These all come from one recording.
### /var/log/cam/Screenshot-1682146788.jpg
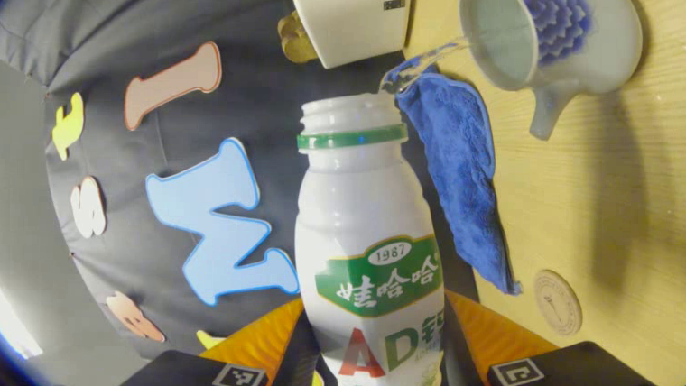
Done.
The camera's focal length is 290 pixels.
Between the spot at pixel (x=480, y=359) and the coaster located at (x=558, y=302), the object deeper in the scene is the coaster located at (x=558, y=302).
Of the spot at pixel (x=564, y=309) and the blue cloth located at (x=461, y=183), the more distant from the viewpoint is the blue cloth located at (x=461, y=183).
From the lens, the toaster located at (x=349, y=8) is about 33.1 centimetres away.
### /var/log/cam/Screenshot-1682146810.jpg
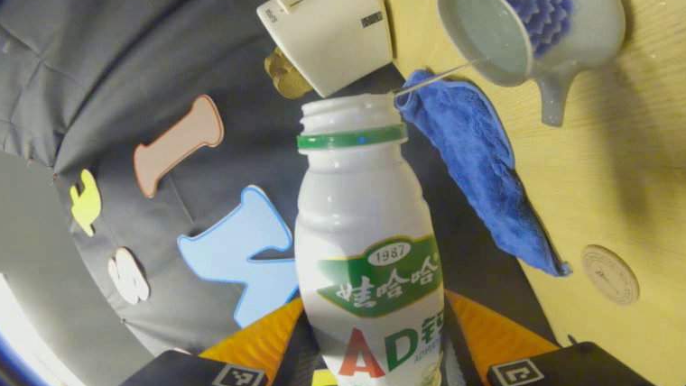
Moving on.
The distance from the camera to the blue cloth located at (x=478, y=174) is 38.8 centimetres.
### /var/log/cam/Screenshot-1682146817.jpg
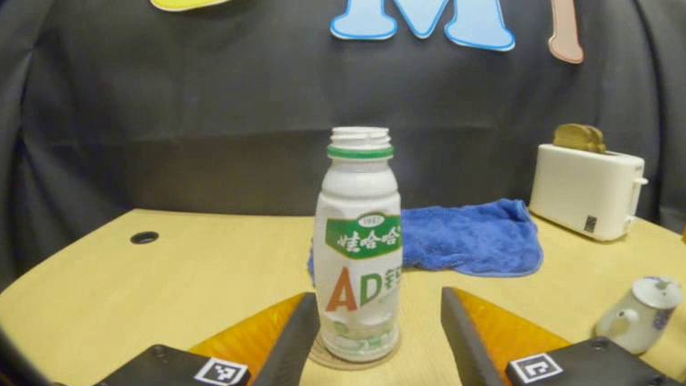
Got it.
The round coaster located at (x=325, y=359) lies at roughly 21.7 centimetres from the camera.
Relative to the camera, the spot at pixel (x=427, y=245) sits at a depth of 38.4 centimetres.
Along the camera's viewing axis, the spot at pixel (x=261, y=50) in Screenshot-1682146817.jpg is 45.4 centimetres out.
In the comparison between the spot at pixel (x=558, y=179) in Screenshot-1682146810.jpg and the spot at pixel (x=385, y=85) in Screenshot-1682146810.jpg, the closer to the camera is the spot at pixel (x=558, y=179) in Screenshot-1682146810.jpg.
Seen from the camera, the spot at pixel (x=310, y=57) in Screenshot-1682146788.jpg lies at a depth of 49.5 centimetres.
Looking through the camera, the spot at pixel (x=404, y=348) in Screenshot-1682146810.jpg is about 9.6 centimetres away.
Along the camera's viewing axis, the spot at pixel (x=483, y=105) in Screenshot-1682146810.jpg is 30.3 centimetres out.
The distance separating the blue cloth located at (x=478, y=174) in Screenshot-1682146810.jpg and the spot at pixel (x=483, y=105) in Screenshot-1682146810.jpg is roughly 12.8 centimetres.
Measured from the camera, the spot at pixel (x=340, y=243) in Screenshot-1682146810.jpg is 8.7 centimetres away.
